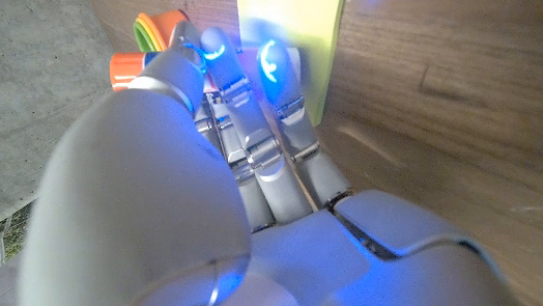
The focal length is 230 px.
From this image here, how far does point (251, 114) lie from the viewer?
11.5 centimetres

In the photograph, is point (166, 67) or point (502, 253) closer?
point (166, 67)

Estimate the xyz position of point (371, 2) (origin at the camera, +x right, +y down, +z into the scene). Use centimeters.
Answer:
(4.0, -5.5, 10.1)

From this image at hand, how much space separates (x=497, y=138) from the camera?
90 millimetres

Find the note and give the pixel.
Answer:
[293,29]

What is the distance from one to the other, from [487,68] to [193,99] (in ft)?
0.334

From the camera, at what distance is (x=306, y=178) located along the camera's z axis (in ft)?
0.387

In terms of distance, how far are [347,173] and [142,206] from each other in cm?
13.7

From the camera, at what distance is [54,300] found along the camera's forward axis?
0.114 ft

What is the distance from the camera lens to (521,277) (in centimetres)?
10.6

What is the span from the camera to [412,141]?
115mm

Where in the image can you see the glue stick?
[125,70]

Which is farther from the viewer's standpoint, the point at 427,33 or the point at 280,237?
the point at 427,33

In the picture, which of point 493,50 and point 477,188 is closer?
point 493,50

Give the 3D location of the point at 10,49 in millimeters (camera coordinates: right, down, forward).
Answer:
(-845, -308, 717)

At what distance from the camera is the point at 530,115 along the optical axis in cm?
8.2

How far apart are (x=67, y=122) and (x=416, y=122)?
1.177 meters

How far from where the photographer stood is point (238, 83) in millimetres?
117

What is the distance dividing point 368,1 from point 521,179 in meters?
0.084
